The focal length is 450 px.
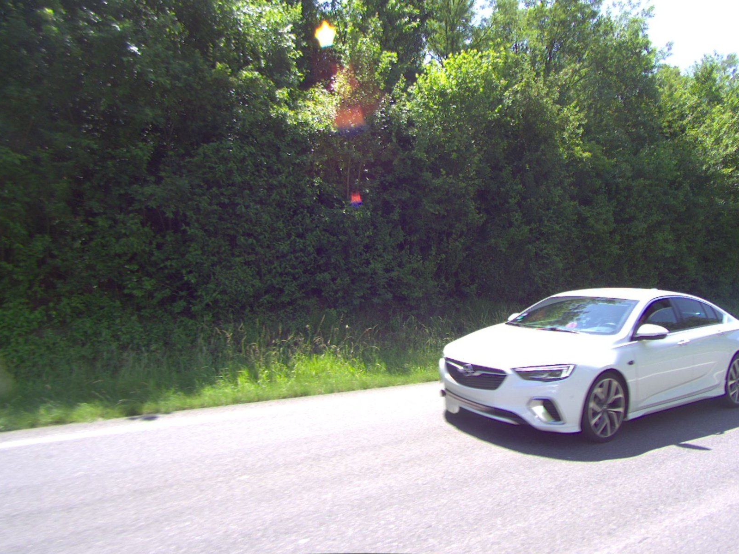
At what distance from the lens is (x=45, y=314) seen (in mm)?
8567

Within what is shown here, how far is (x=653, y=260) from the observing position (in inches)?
736

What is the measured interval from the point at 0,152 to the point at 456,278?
1144 centimetres

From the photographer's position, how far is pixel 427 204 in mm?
12291

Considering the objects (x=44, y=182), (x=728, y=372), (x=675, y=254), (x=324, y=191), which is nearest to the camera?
(x=728, y=372)

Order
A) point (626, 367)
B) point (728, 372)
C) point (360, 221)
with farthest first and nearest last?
point (360, 221) → point (728, 372) → point (626, 367)

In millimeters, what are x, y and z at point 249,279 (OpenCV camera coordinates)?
(-2723, 42, 10253)

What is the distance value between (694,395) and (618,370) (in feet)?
4.17

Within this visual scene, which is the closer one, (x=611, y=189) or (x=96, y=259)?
(x=96, y=259)

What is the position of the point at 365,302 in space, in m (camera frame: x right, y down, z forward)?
(-0.11, 0.68, 12.52)

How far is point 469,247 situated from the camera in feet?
46.4

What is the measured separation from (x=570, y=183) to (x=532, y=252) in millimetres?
3700

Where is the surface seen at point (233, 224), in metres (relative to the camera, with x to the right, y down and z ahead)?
(-2.96, -1.10, 9.90)

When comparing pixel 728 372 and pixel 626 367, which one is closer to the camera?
pixel 626 367

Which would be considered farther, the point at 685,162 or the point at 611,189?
the point at 685,162

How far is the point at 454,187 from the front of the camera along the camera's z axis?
1331 centimetres

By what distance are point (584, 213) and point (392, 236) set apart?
8026 mm

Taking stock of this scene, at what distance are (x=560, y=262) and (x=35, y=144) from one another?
15.3 metres

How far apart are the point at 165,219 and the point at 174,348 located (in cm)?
340

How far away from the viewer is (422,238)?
1413 centimetres

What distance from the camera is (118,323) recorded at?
8547mm

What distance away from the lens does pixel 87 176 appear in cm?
988

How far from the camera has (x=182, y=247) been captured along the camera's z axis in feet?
31.4
